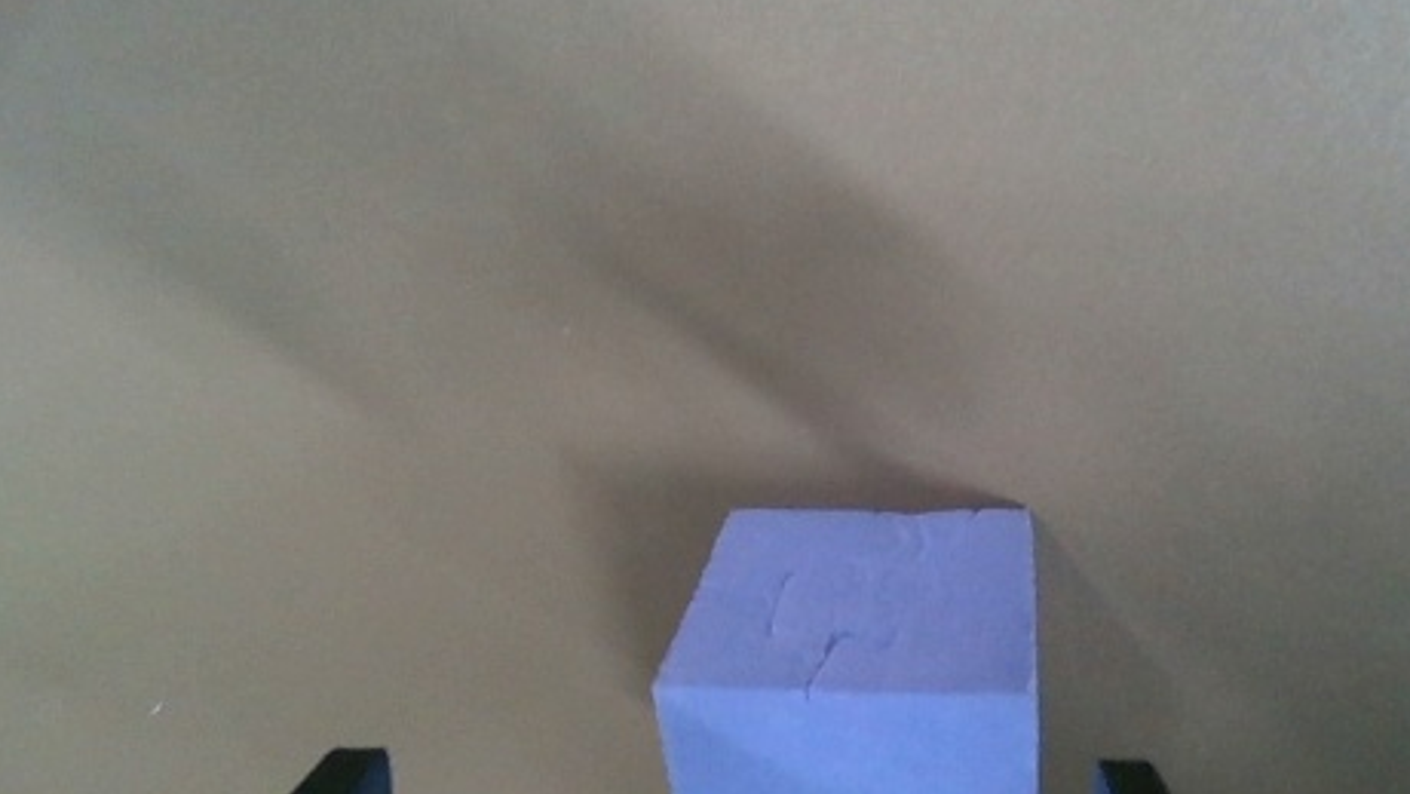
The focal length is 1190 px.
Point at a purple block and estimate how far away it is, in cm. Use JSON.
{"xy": [847, 700], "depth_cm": 18.6}
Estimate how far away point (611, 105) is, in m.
0.217
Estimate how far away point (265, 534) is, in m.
0.266
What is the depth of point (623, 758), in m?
0.274
